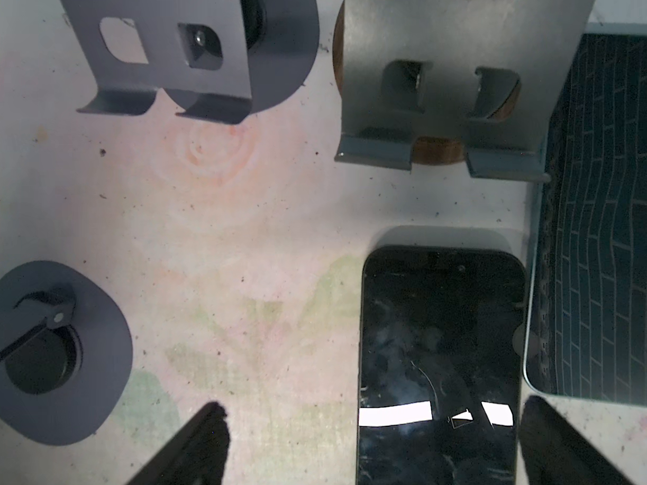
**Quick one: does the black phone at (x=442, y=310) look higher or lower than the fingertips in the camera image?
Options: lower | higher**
higher

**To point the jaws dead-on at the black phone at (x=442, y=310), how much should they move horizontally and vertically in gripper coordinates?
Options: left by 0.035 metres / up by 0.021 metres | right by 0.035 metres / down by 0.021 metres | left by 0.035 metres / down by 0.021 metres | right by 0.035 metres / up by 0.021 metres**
right by 0.035 metres / down by 0.021 metres

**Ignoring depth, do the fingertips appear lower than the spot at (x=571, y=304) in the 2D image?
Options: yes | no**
yes

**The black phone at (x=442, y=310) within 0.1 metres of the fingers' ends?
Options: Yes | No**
Yes

